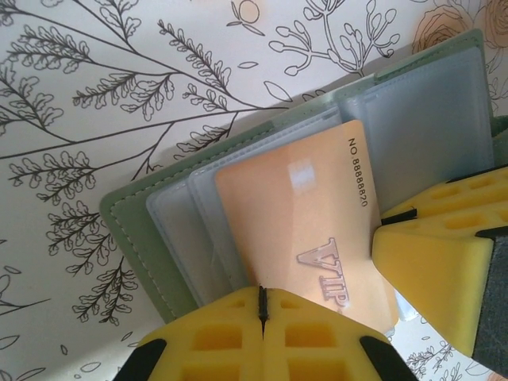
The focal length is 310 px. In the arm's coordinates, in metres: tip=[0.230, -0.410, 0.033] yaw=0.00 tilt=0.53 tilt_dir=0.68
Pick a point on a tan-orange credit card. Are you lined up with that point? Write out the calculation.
Tan-orange credit card: pixel (294, 206)
Where the gripper would land: (250, 291)
Gap right in the picture ≈ 0.014 m
Gap up in the picture ≈ 0.027 m
Picture right, in the arm's axes = (cos(yaw), sin(yaw)) = (cos(0.00), sin(0.00)) = (1.000, 0.000)
Picture up, in the arm's axes = (-sin(yaw), cos(yaw)) = (0.000, 1.000)
Move = gap right × picture right + gap up × picture up = 0.014 × (1.000, 0.000) + 0.027 × (0.000, 1.000) = (0.014, 0.027) m
Goal = tip + move = (0.230, -0.410) + (0.014, 0.027) = (0.244, -0.383) m
Distance to move = √(0.014² + 0.027²) = 0.030 m
Lined up (within 0.02 m)? 0.030 ≥ 0.02, so no
